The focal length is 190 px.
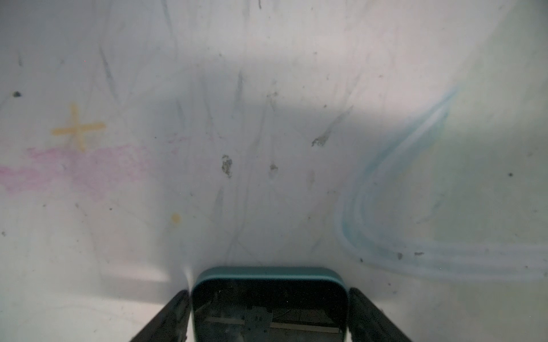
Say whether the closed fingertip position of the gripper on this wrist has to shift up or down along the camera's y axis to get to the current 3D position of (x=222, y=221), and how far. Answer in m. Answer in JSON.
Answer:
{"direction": "up", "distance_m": 0.036}

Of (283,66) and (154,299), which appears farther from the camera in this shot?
(154,299)

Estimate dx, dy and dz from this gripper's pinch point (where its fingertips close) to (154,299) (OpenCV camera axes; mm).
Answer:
(-57, 3, 5)

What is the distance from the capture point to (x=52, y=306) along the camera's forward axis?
3.96 inches

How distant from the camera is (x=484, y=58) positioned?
0.251ft

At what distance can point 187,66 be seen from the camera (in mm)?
79

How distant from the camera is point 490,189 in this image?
8.6 centimetres

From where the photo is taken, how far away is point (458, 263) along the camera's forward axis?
0.093 m

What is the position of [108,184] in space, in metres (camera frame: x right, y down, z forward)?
(-0.073, -0.001, 0.088)

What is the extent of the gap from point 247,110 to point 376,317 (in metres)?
0.093

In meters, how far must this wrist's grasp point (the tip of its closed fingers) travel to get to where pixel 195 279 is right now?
0.036

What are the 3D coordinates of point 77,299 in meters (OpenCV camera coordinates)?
(-0.099, 0.055, 0.100)

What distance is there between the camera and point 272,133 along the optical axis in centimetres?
8.3

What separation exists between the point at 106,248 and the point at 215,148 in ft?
0.235

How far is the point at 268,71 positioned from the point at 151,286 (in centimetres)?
11.1

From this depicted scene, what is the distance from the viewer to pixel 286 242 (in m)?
0.092

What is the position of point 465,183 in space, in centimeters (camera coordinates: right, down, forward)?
(8.9, -0.2, 8.6)

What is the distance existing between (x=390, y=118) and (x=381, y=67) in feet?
0.064

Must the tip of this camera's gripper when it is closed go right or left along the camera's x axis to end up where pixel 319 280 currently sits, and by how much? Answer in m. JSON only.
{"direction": "right", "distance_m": 0.025}

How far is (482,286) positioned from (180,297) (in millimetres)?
145

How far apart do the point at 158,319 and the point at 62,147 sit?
0.082m

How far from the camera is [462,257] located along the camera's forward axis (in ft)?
0.302

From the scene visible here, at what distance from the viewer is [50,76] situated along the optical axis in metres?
0.080
